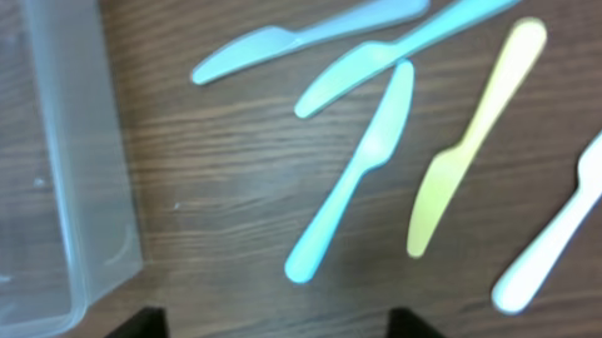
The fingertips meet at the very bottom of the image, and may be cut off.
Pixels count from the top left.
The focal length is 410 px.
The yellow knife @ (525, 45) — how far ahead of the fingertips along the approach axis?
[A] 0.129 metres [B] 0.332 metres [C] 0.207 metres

C

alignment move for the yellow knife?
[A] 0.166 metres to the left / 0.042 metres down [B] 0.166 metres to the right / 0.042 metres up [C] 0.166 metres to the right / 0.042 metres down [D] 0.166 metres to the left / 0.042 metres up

B

